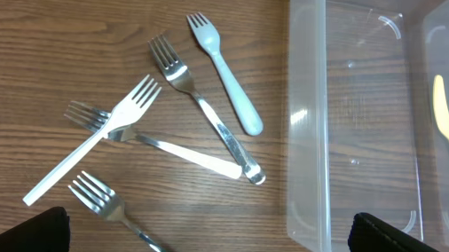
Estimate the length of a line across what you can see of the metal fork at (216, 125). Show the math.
Physical span ≈ 19.8 cm
Endpoints: (152, 40), (260, 183)
Apparent span = √((260 − 152)² + (183 − 40)²) = 179 px
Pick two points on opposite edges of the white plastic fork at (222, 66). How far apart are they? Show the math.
Physical span ≈ 15.7 cm
Endpoints: (195, 14), (258, 133)
Apparent span = √((258 − 195)² + (133 − 14)²) = 135 px
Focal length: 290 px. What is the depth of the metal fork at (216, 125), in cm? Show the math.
Depth = focal length × physical span / apparent span = 290 × 19.8 / 179 = 32.1 cm
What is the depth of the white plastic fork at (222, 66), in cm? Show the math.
Depth = focal length × physical span / apparent span = 290 × 15.7 / 135 = 33.7 cm
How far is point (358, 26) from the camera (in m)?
0.37
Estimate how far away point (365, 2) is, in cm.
36.9
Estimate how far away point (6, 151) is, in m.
0.28
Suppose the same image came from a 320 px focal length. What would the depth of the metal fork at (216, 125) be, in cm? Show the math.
Depth = focal length × physical span / apparent span = 320 × 19.8 / 179 = 35.4 cm
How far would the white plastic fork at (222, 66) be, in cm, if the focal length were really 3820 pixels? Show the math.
Depth = focal length × physical span / apparent span = 3820 × 15.7 / 135 = 444.3 cm
